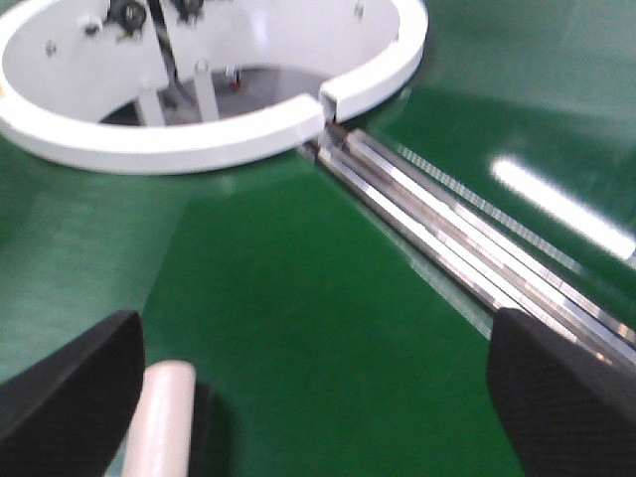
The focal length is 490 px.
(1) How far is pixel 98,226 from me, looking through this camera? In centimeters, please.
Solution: 49.2
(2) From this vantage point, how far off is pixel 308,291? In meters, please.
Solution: 0.439
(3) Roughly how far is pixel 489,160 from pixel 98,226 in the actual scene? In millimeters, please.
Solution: 427
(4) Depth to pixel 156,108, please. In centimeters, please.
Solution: 102.1
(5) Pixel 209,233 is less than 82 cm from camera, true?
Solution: yes
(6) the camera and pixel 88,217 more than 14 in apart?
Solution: yes
